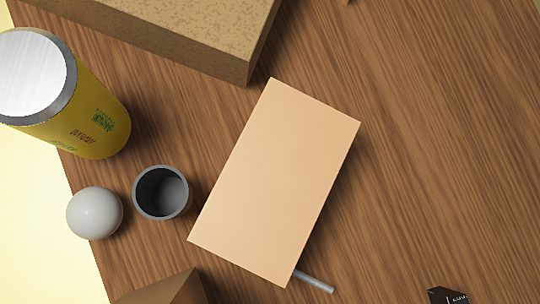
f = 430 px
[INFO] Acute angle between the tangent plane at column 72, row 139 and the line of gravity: 0°
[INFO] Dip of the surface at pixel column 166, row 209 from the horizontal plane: 0°
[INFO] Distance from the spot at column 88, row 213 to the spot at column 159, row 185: 6.0cm
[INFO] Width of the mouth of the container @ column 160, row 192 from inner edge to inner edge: 3.3cm
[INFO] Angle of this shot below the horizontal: 80°
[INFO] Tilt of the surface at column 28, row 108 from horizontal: 0°
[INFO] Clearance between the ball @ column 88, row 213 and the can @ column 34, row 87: 2.2cm
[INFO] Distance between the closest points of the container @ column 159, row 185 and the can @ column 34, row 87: 3.5cm
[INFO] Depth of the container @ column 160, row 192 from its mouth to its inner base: 5.2cm
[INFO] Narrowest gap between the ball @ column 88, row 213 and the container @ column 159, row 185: 1.6cm
